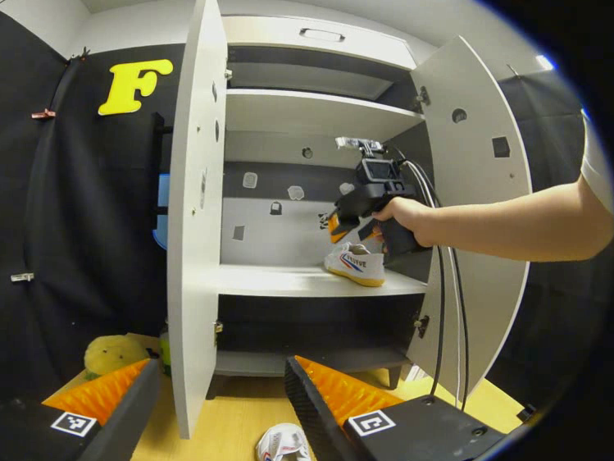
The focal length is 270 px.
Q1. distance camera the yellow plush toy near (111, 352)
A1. Somewhere near 40.4cm.

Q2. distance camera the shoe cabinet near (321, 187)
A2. Somewhere near 78.7cm.

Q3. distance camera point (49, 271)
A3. Somewhere near 57.9cm.

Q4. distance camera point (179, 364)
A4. Somewhere near 20.0cm.

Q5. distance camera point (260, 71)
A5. Somewhere near 62.5cm.

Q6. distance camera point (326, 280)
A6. Somewhere near 57.6cm.

